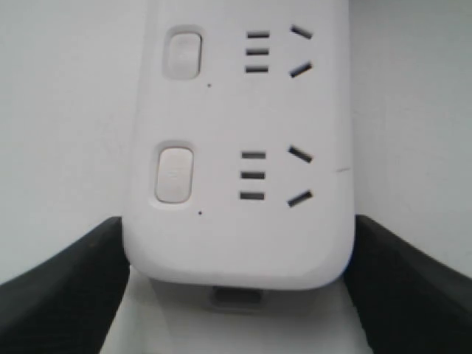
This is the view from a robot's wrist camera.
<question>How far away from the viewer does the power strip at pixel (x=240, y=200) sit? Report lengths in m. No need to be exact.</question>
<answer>The power strip at pixel (x=240, y=200) sits about 0.11 metres away.</answer>
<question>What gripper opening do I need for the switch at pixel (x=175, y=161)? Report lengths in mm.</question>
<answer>I'd estimate 11 millimetres.</answer>
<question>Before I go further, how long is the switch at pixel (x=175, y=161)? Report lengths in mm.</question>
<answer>It comes to about 17 millimetres.</answer>
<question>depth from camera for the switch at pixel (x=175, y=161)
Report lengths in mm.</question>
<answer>112 millimetres.</answer>
